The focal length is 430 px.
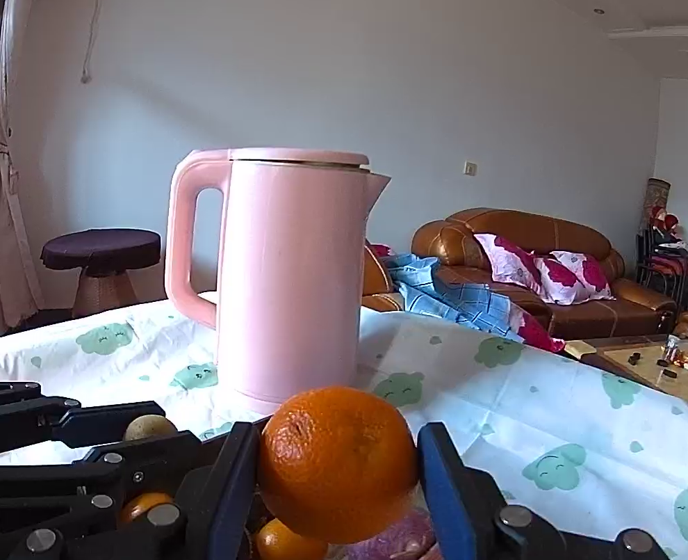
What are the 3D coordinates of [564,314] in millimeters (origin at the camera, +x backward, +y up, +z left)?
(-2216, -175, -1268)

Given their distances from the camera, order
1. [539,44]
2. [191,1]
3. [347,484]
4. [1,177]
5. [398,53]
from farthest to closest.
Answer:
[539,44] > [398,53] > [191,1] > [1,177] > [347,484]

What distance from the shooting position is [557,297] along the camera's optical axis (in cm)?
238.2

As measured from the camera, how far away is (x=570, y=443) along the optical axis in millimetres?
324

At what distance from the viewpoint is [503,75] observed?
2.769m

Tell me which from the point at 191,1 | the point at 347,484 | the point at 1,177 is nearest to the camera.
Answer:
the point at 347,484

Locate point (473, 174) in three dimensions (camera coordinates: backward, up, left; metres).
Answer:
(-2.875, 0.756, -0.914)

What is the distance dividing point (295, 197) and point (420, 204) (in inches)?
100.97

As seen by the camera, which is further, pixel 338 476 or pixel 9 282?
pixel 9 282

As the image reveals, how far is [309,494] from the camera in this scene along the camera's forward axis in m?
0.098

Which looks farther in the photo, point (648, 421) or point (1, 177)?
point (1, 177)

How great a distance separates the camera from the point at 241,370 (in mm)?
368

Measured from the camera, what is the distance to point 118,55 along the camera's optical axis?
1908 mm

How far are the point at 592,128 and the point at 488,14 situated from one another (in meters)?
1.402

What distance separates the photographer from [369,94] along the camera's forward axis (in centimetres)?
249.5

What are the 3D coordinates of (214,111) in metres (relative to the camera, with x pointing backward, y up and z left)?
(-2.209, 0.965, 0.721)

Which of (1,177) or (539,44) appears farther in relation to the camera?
(539,44)

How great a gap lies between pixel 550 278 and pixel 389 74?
1622mm

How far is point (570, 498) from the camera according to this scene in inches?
10.67

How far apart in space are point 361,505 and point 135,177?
2.431 meters

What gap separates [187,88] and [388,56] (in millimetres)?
1249

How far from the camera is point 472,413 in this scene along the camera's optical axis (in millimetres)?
372

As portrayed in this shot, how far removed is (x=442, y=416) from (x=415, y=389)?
4.2 cm
